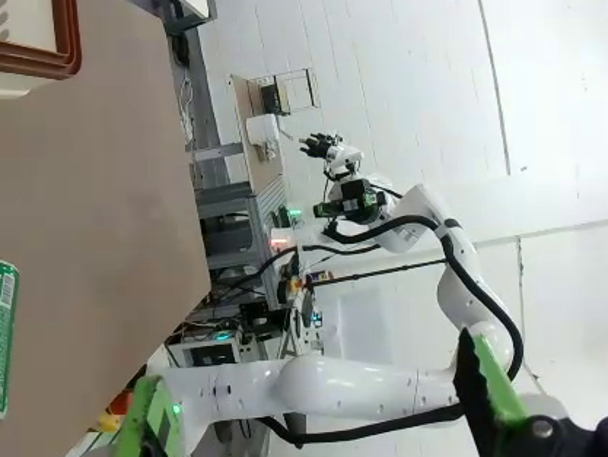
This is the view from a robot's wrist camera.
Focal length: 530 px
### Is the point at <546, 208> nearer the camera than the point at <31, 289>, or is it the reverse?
Out of the point at <546, 208> and the point at <31, 289>, closest to the camera is the point at <31, 289>.

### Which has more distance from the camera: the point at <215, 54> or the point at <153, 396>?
Of the two, the point at <153, 396> and the point at <215, 54>, the farther is the point at <215, 54>.

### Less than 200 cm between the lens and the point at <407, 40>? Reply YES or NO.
NO.

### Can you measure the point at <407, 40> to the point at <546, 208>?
A straight line from the point at <407, 40> to the point at <546, 208> would be 180 cm long.

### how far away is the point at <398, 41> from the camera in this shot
In camera coordinates, the point at <398, 41> has a depth of 396 cm.

